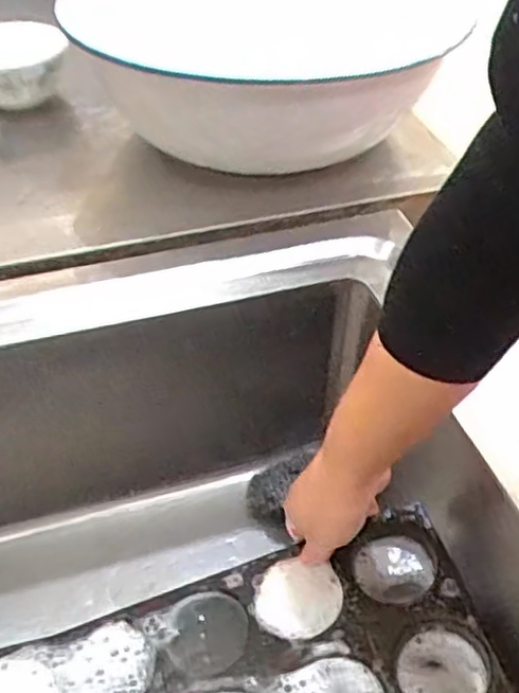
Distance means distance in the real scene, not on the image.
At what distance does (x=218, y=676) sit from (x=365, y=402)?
24.3 centimetres

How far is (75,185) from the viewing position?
2.357 ft

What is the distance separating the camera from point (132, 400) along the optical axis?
2.276 ft

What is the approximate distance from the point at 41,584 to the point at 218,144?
18.08 inches

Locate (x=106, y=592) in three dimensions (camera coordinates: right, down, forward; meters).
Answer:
(-0.148, 0.239, 0.692)

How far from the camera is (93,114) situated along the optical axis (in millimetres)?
821

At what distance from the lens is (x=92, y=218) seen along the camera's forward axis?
67.1 cm

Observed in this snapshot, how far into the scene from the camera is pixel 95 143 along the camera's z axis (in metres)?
0.778

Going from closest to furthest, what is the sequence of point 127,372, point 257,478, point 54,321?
point 54,321 → point 127,372 → point 257,478

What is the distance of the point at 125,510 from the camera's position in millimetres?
746

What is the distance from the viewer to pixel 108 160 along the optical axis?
2.481 ft

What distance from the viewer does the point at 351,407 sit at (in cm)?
47.1

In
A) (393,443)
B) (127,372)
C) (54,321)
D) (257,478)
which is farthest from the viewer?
(257,478)

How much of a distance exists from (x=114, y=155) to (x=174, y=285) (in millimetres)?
213

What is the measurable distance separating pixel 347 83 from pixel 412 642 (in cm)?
44.3

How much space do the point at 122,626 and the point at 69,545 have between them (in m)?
0.179

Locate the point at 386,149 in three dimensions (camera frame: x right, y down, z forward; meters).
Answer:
(0.129, -0.200, 0.745)

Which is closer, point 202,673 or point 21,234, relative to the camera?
point 202,673

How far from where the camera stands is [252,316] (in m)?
0.662

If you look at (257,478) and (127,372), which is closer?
(127,372)

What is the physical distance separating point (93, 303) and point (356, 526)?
0.939 feet

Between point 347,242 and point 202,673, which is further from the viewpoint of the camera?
point 347,242

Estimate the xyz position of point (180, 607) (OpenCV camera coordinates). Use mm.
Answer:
(-63, 209, 571)
